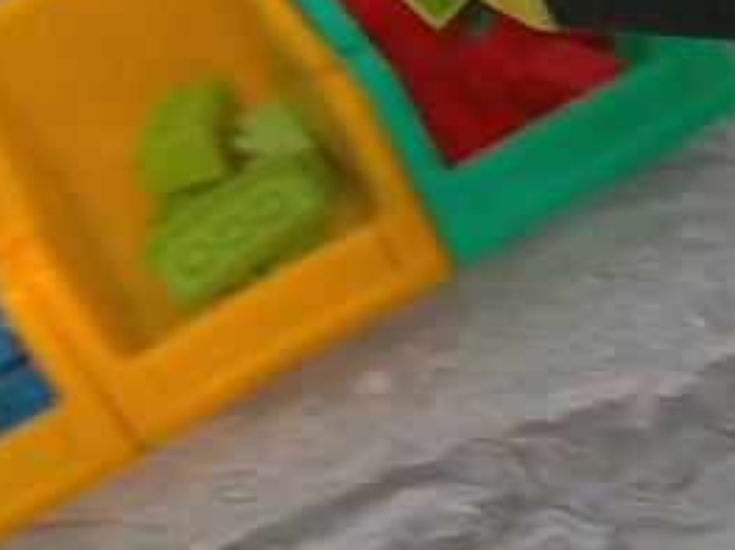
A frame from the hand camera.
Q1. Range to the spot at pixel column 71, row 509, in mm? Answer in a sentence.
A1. In this image, the depth of the spot at pixel column 71, row 509 is roughly 399 mm.

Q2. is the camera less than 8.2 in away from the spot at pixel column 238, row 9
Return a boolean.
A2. False

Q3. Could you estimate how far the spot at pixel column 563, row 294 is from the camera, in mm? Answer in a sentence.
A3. The depth of the spot at pixel column 563, row 294 is 393 mm.

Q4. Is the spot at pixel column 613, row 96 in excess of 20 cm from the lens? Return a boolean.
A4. True

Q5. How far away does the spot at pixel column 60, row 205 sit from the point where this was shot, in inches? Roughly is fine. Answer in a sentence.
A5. The estimated depth of the spot at pixel column 60, row 205 from the camera is 17 in.

